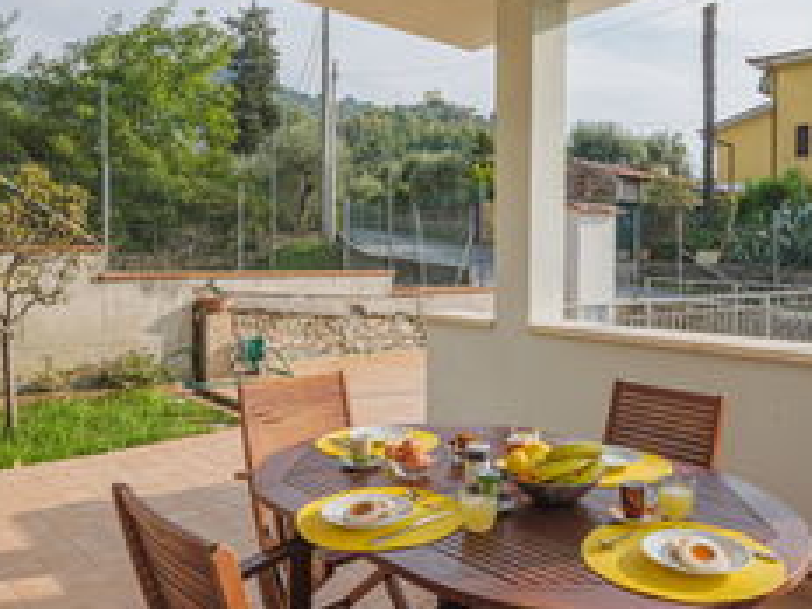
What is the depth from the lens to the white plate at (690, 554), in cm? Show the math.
Opposite edges: (639, 547), (754, 554)
True span across the view ≈ 23.8 cm
Span in the image = √((754 - 639)² + (554 - 547)²) = 115 px
Focal length ≈ 670 px
Distance from the camera = focal length · true span / span in the image = 670 · 23.8 / 115 = 138.7 cm
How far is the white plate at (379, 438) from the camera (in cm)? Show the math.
Opposite edges: (347, 432), (411, 432)
True span across the view ≈ 20.3 cm
Span in the image = 411 - 347 = 64 px
Distance from the camera = focal length · true span / span in the image = 670 · 20.3 / 64 = 212.5 cm
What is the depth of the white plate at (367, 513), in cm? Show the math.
Opposite edges: (320, 512), (415, 508)
True span across the view ≈ 22.2 cm
Span in the image = √((415 - 320)² + (512 - 508)²) = 95 px
Distance from the camera = focal length · true span / span in the image = 670 · 22.2 / 95 = 156.6 cm
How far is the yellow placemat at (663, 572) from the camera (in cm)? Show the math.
Opposite edges: (582, 560), (787, 566)
True span across the view ≈ 39.7 cm
Span in the image = √((787 - 582)² + (566 - 560)²) = 205 px
Distance from the camera = focal length · true span / span in the image = 670 · 39.7 / 205 = 129.8 cm
